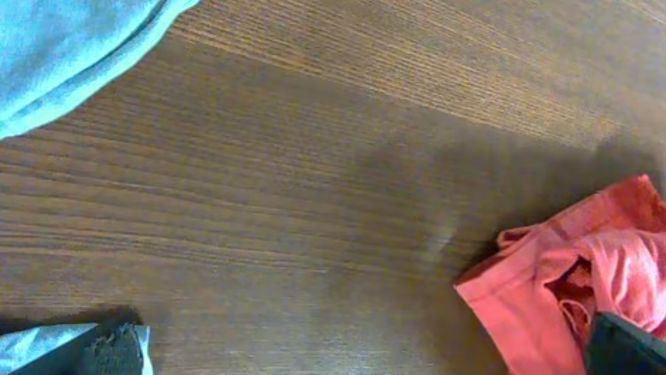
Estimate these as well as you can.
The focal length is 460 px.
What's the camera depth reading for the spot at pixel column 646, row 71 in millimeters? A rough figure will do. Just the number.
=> 355
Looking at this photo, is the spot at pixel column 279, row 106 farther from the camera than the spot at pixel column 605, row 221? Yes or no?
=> No
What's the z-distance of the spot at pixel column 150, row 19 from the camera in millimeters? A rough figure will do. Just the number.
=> 192
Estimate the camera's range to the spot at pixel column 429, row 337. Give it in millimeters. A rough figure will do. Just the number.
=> 286
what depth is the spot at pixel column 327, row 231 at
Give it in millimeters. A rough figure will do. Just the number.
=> 255
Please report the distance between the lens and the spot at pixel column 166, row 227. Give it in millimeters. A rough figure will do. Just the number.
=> 223
